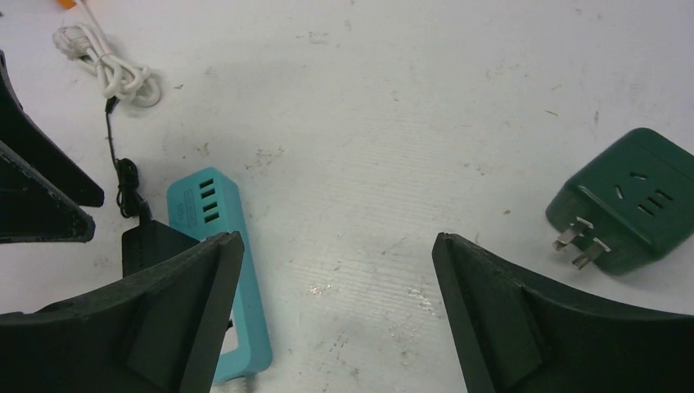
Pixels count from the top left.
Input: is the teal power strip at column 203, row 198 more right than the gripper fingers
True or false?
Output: False.
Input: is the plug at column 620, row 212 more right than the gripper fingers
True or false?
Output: True.
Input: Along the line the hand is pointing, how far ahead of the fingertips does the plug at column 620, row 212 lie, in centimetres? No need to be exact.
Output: 3 centimetres.
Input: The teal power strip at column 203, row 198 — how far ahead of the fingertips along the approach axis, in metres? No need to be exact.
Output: 0.10 metres.
